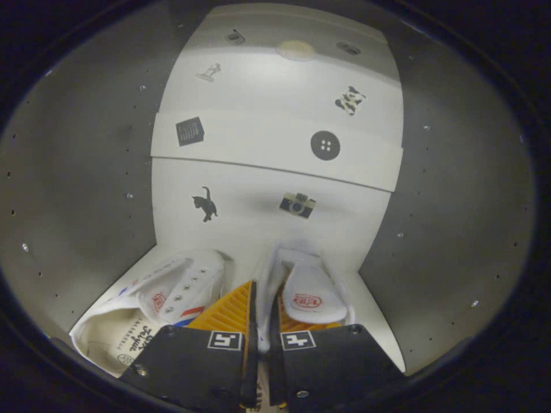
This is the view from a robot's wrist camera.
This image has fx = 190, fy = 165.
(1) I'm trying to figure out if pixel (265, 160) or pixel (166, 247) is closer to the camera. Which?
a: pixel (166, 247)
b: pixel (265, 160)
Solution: b: pixel (265, 160)
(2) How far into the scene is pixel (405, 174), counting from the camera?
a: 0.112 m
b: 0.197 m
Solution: b: 0.197 m
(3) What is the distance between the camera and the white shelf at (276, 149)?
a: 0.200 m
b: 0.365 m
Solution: a: 0.200 m
